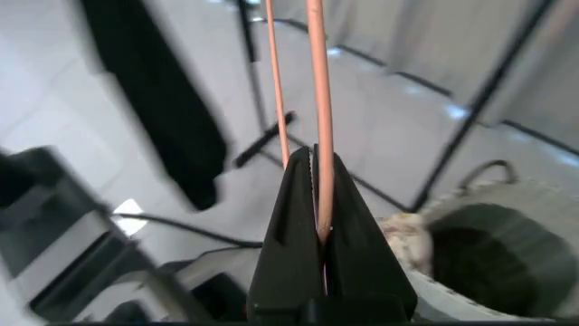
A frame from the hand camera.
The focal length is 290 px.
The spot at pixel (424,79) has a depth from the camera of 1.54 m.
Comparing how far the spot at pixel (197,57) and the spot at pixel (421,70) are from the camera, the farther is the spot at pixel (197,57).
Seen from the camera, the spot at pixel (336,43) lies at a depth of 1.74 m.
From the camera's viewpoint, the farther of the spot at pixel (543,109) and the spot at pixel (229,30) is the spot at pixel (229,30).
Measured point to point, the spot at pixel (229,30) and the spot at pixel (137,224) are 1.38 m apart.
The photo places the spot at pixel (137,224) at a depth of 1.22 m.
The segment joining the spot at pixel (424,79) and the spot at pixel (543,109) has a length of 0.52 m.
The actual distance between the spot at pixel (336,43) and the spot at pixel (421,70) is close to 0.51 m.
